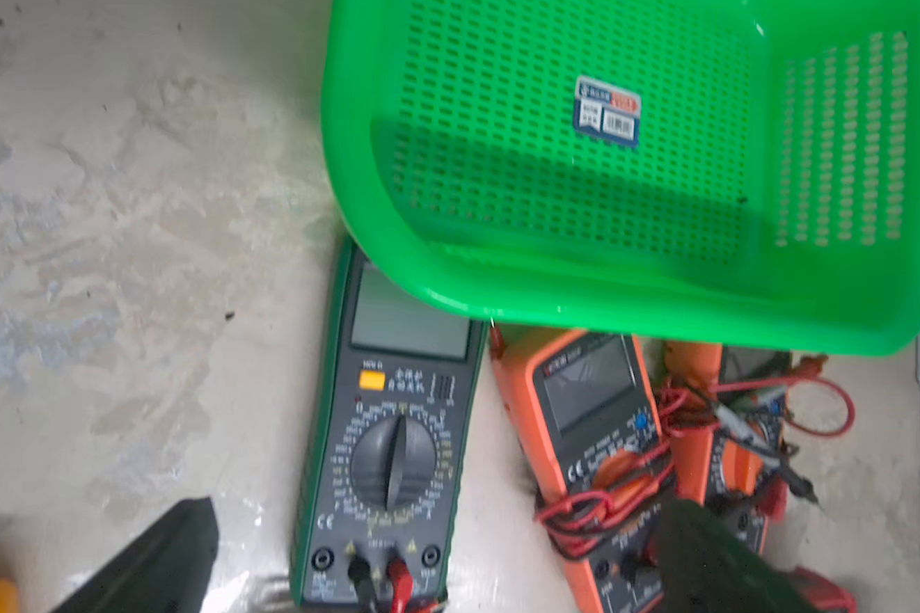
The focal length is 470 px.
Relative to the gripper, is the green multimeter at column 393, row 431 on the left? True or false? true
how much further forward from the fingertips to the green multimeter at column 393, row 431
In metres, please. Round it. 0.11 m
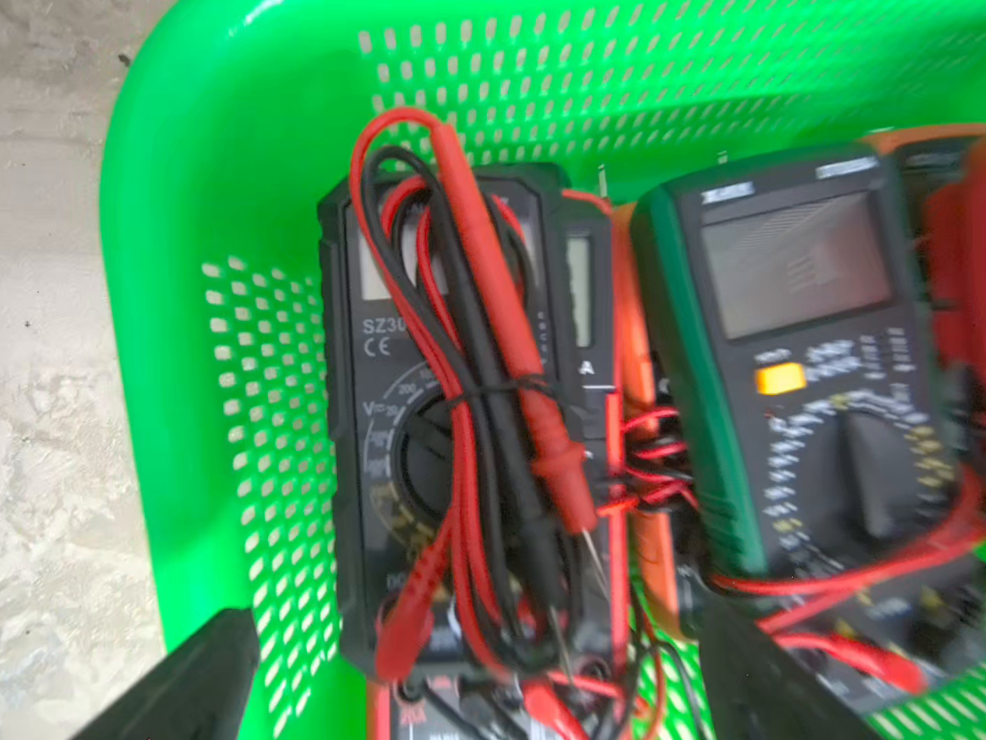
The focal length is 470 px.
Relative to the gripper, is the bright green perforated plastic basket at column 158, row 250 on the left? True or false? true
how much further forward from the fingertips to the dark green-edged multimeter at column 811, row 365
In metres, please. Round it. 0.06 m
